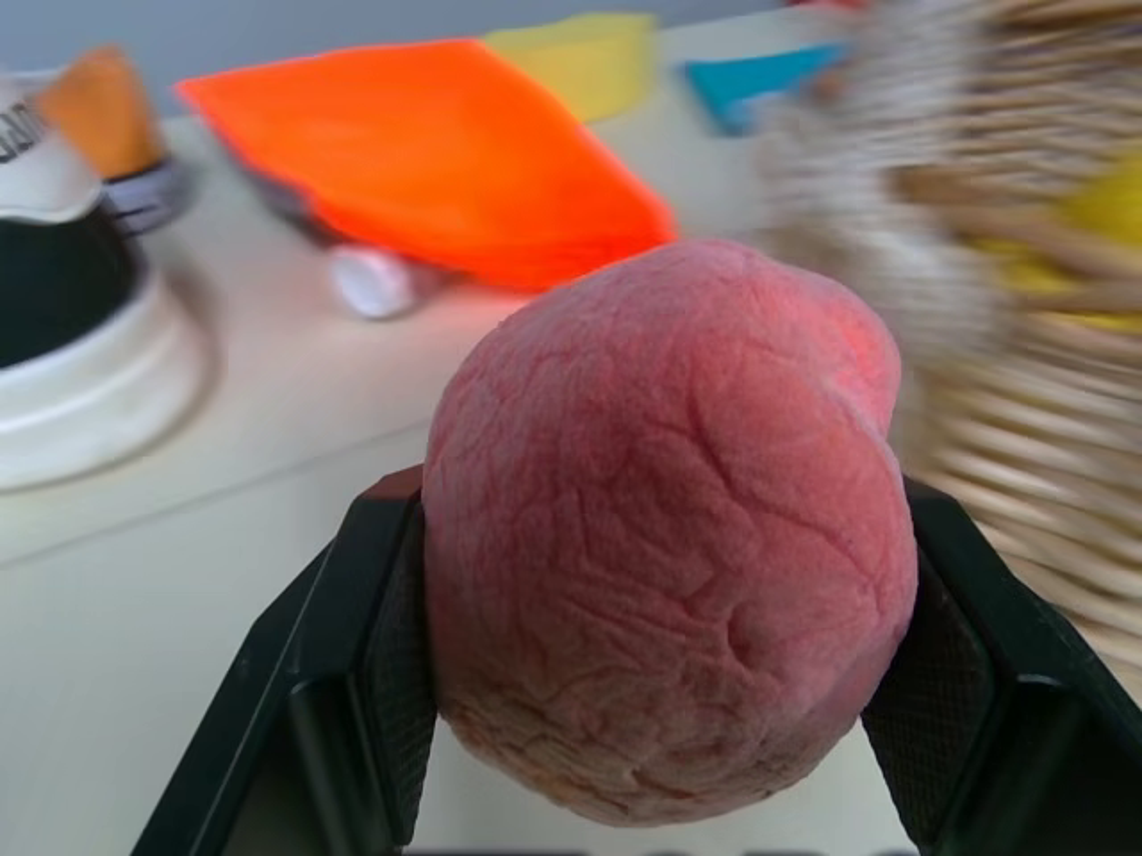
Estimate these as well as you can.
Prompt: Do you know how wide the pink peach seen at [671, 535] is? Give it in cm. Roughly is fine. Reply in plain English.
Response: The estimated width of the pink peach seen at [671, 535] is 5 centimeters.

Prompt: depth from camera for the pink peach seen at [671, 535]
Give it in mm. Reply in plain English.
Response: The camera is separated from the pink peach seen at [671, 535] by 60 millimeters.

